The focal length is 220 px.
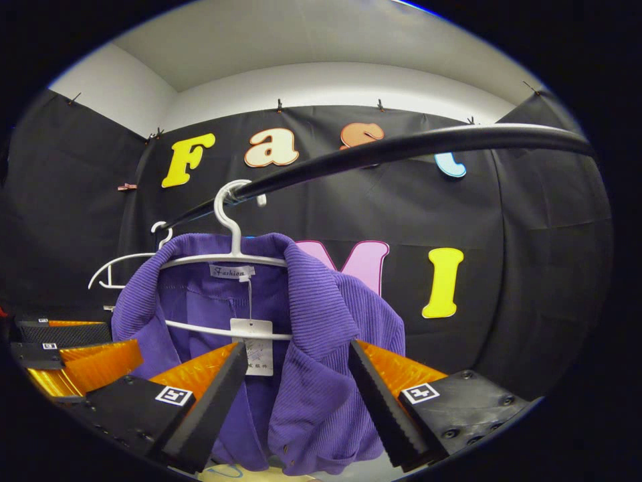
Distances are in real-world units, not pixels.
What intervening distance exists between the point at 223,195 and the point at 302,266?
11.9cm

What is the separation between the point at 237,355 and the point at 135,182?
1191 mm

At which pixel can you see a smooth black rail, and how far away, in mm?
(402, 146), 106 mm

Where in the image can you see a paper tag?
(259, 344)

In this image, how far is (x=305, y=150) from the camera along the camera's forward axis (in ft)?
2.49

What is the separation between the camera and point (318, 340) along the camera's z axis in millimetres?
157

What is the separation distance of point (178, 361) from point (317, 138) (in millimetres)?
887

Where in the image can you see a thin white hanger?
(231, 258)

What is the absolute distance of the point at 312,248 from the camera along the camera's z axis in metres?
0.67

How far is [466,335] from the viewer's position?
0.57 m

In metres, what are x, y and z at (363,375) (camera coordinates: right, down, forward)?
(0.029, 0.092, 0.105)

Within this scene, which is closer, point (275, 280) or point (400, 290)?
point (275, 280)

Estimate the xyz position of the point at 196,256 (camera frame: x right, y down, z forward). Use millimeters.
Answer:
(-129, 18, 197)

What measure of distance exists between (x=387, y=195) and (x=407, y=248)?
0.708 feet

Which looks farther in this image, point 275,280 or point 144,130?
point 144,130

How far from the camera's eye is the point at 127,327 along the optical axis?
126mm

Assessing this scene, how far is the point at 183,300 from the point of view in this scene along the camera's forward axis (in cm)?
19.8

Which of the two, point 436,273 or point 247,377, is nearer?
point 247,377

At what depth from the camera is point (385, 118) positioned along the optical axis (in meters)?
0.80

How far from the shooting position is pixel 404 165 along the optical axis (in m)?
0.74
